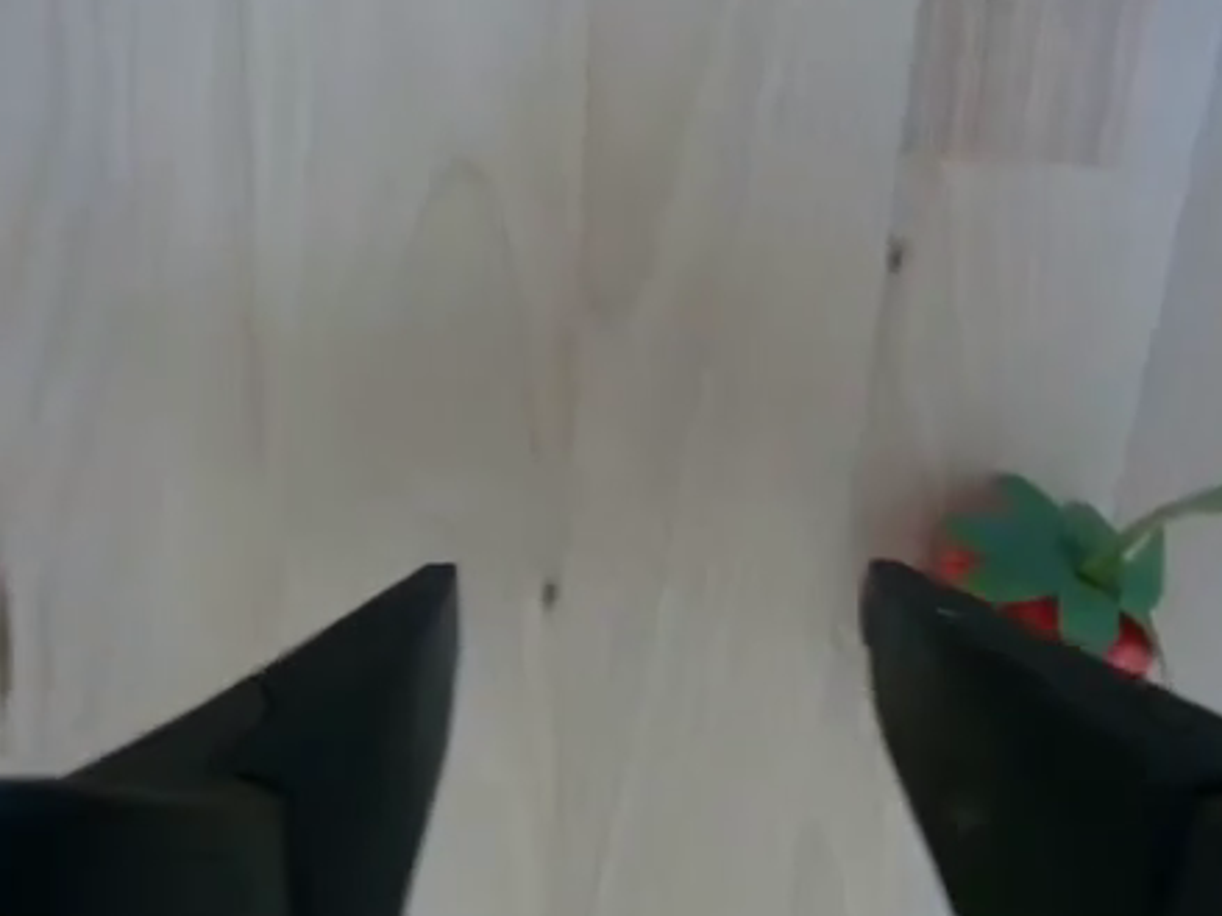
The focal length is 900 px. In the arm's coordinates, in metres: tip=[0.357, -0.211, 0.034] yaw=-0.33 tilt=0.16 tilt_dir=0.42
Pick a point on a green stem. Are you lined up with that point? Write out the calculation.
Green stem: at (1209, 502)
Where the gripper would land: (594, 513)
Offset right in the picture ≈ 0.103 m
Offset up in the picture ≈ -0.002 m
Picture right, in the arm's axes = (cos(yaw), sin(yaw)) = (cos(-0.33), sin(-0.33)) = (0.946, -0.324)
Picture up, in the arm's axes = (-sin(yaw), cos(yaw)) = (0.324, 0.946)
Move = offset right × picture right + offset up × picture up = 0.103 × (0.946, -0.324) + (-0.002) × (0.324, 0.946) = (0.097, -0.035) m
Target = tip + move = (0.357, -0.211) + (0.097, -0.035) = (0.454, -0.246) m
Length of the move = √(0.097² + (-0.035)²) = 0.103 m
Lined up (within 0.02 m)? 0.103 ≥ 0.02, so no
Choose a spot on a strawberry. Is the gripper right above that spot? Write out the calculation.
Strawberry: at (1031, 555)
Where the gripper would land: (594, 513)
Offset right in the picture ≈ 0.061 m
Offset up in the picture ≈ -0.003 m
Picture right, in the arm's axes = (cos(yaw), sin(yaw)) = (cos(-0.33), sin(-0.33)) = (0.946, -0.324)
Picture up, in the arm's axes = (-sin(yaw), cos(yaw)) = (0.324, 0.946)
Move = offset right × picture right + offset up × picture up = 0.061 × (0.946, -0.324) + (-0.003) × (0.324, 0.946) = (0.057, -0.023) m
Target = tip + move = (0.357, -0.211) + (0.057, -0.023) = (0.414, -0.234) m
Length of the move = √(0.057² + (-0.023)²) = 0.061 m
Lined up (within 0.02 m)? 0.061 ≥ 0.02, so no
